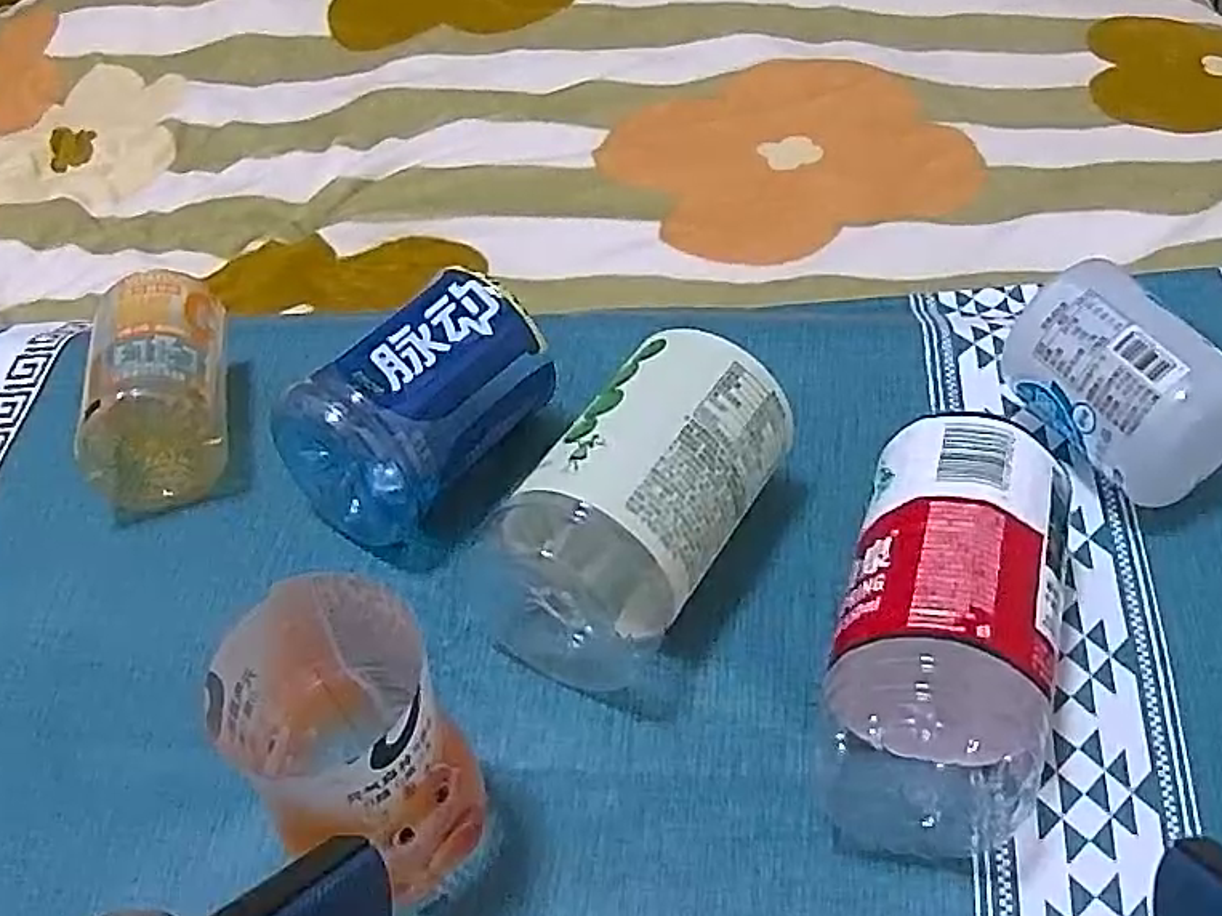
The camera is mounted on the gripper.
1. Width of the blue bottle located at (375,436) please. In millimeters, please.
about 56 millimeters
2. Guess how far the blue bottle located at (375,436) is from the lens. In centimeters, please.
about 36.7 centimeters
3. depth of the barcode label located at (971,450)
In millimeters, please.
about 351 millimeters
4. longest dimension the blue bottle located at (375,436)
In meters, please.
about 0.101 meters
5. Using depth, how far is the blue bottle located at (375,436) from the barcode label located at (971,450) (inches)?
about 7.3 inches
